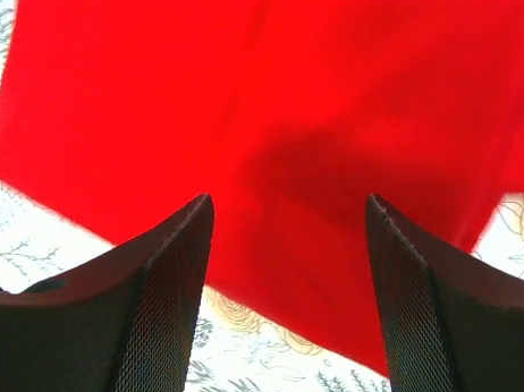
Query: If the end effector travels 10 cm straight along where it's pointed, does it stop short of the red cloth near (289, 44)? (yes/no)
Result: No.
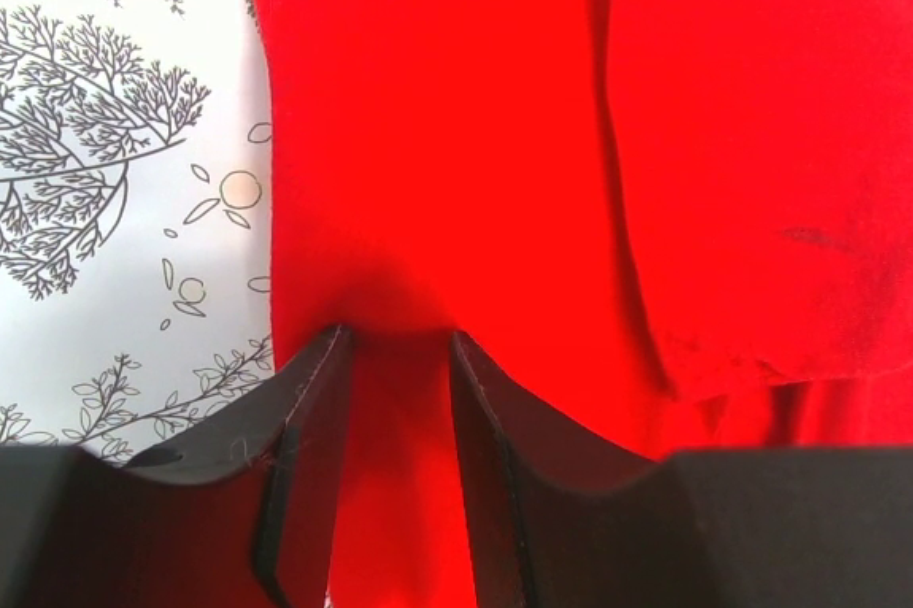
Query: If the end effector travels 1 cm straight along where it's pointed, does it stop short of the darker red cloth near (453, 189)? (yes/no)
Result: Yes.
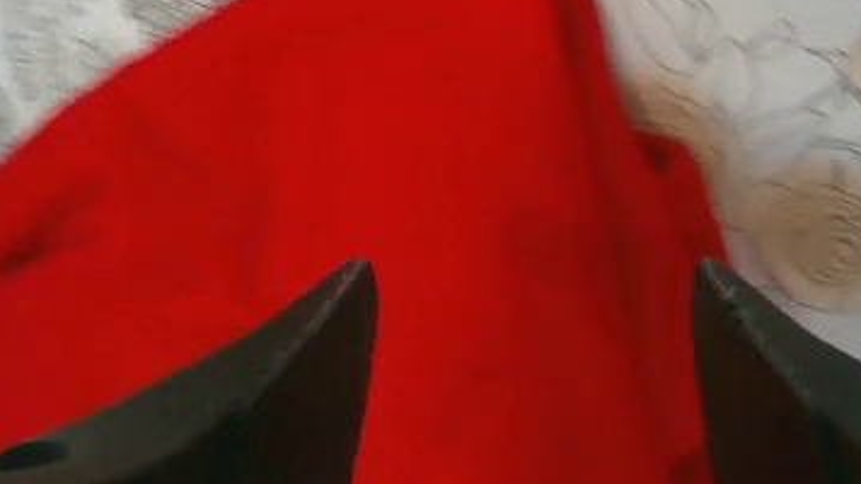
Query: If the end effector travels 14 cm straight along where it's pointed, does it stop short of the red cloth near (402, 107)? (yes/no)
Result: No.
